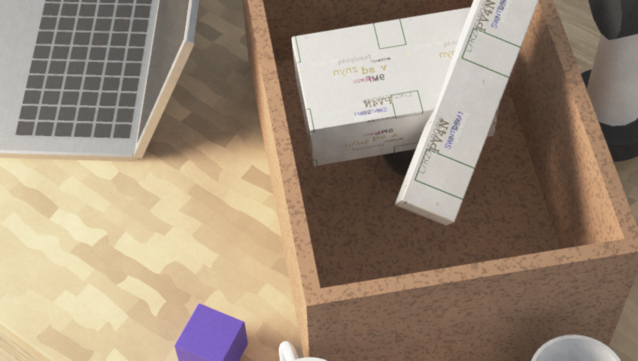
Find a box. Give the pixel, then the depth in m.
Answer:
[374,83], 1.044 m

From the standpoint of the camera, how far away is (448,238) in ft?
3.79

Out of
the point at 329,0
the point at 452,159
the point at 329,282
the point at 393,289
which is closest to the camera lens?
the point at 393,289

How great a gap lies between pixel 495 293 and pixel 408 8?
377 mm

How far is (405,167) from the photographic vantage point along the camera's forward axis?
3.777 ft

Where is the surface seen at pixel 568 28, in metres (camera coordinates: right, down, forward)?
(0.448, -0.272, 2.268)

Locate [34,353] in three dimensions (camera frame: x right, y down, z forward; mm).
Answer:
(-253, 153, 1121)

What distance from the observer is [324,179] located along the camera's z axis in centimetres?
119.4

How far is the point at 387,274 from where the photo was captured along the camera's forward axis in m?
1.14

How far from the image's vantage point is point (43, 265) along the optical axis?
1.15 m

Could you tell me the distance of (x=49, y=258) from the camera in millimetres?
1155

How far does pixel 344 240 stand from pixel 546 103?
0.22 metres

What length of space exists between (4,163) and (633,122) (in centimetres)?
60.0

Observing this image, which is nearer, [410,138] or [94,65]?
[410,138]

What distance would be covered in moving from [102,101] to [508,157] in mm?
398

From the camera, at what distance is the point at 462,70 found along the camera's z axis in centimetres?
102.2

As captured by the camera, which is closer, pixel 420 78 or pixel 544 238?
pixel 420 78

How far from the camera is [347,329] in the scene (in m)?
0.97
